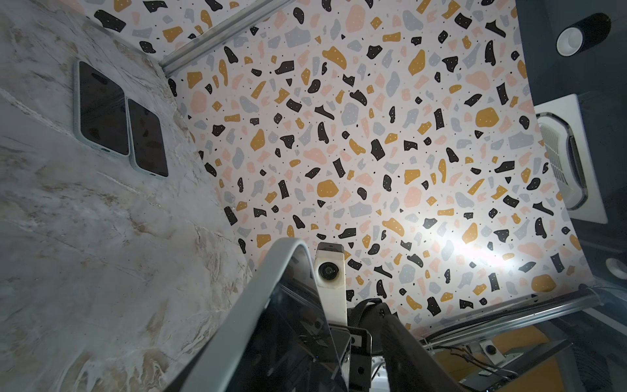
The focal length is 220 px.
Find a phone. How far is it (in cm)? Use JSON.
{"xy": [149, 161], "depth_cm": 42.5}
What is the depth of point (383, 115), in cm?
65.1
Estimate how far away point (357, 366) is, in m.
0.224
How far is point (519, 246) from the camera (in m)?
0.674
